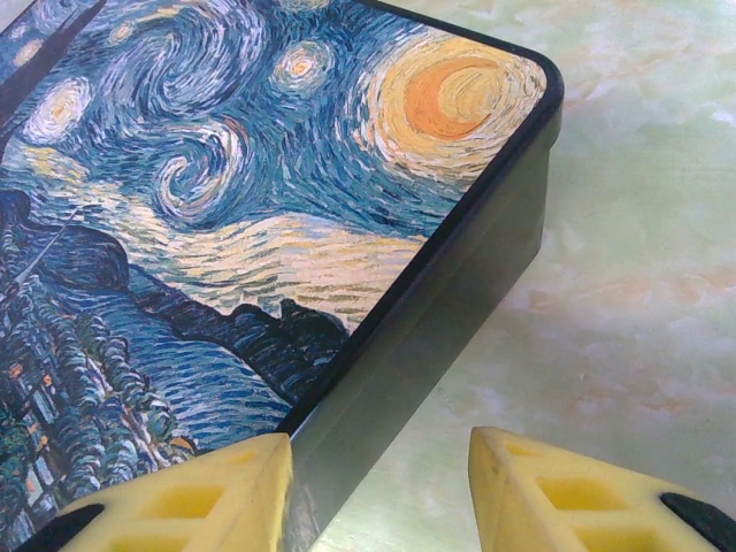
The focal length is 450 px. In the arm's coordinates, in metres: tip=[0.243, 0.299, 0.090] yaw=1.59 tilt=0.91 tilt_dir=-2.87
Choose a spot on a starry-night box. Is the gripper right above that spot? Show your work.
Starry-night box: at (231, 220)
Spot straight below the gripper: (448, 464)
Gap right in the picture ~ -0.037 m
Gap up in the picture ~ 0.060 m
Picture right, in the arm's axes = (cos(yaw), sin(yaw)) = (cos(1.59), sin(1.59)) = (-0.019, 1.000)
Picture up, in the arm's axes = (-sin(yaw), cos(yaw)) = (-1.000, -0.019)
Move = gap right * picture right + gap up * picture up = -0.037 * (-0.019, 1.000) + 0.060 * (-1.000, -0.019) = (-0.059, -0.038) m
Goal = tip + move = (0.243, 0.299) + (-0.059, -0.038) = (0.184, 0.261) m
Length of the move = sqrt((-0.059)**2 + (-0.038)**2) = 0.070 m
Lined up (within 0.02 m)? 0.070 >= 0.02, so no
